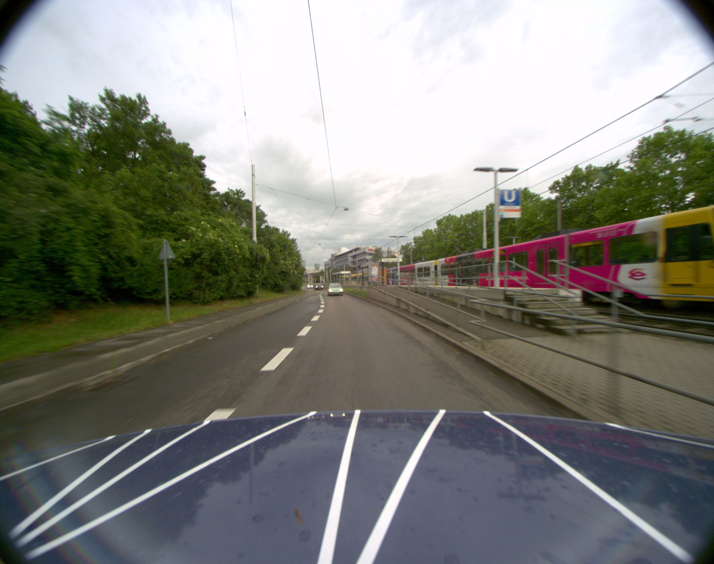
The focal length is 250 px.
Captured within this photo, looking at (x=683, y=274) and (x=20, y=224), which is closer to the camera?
(x=20, y=224)

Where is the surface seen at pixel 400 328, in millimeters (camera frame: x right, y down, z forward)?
(1448, 1521, 8673)

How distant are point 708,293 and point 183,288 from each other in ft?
64.4

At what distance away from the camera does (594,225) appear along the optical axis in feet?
108

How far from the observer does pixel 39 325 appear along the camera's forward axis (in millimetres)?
7235

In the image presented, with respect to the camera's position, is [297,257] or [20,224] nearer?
[20,224]

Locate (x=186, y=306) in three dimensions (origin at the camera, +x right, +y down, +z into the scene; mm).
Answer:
(-8986, 1132, 13107)

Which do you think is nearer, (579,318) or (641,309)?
(579,318)

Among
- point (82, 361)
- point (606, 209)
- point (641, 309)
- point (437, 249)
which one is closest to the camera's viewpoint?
point (82, 361)

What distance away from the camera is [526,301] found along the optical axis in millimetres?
7077

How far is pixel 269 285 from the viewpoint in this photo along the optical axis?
26145 mm

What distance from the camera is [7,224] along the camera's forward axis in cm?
567

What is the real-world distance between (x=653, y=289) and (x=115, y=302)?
67.9 feet

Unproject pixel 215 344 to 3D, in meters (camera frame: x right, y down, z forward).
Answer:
(-4.23, 1.76, 7.42)

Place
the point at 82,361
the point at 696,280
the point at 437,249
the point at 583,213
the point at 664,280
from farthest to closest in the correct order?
the point at 437,249 > the point at 583,213 > the point at 664,280 > the point at 696,280 > the point at 82,361

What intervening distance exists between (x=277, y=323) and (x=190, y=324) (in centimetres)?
335

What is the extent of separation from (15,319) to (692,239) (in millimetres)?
20044

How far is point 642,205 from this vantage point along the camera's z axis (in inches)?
956

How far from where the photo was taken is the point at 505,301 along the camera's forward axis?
24.3 feet

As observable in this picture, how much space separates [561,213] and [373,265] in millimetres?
29169

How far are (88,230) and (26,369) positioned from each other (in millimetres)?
3799

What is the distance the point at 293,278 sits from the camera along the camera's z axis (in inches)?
1165

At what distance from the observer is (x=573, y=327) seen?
5.23 meters
